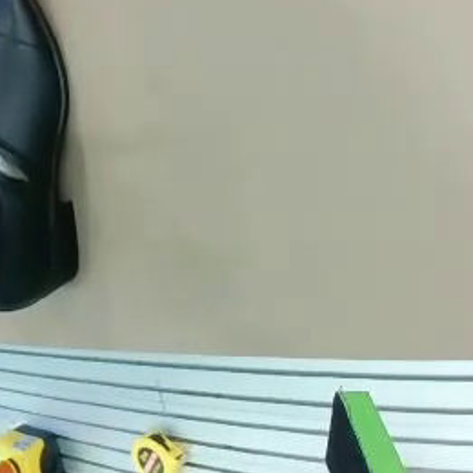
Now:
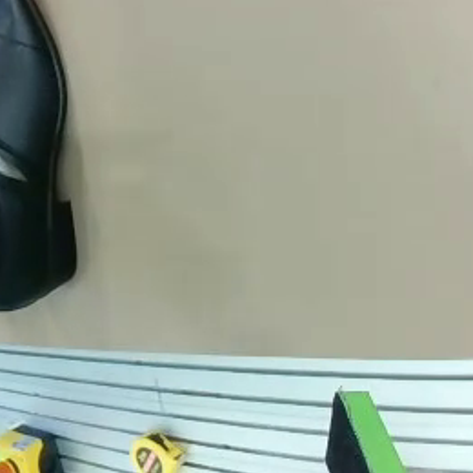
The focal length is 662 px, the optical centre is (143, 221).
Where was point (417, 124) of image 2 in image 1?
[420, 125]
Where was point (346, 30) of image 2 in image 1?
[349, 30]
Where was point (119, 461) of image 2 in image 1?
[121, 461]
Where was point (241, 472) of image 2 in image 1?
[242, 472]
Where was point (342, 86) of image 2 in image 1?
[345, 86]
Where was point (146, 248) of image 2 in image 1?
[148, 248]
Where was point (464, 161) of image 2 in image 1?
[467, 161]
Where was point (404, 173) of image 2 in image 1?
[407, 174]
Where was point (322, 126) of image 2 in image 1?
[325, 126]
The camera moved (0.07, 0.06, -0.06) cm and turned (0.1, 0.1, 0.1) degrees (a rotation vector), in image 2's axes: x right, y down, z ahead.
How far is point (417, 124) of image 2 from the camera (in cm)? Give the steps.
Match in image 1: (420, 125)
Lens distortion: too large to triangulate
Depth by eye ≈ 32.8 cm
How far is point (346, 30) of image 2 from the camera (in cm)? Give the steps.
Match in image 1: (349, 30)
Lens distortion: too large to triangulate
Depth by eye ≈ 34.1 cm
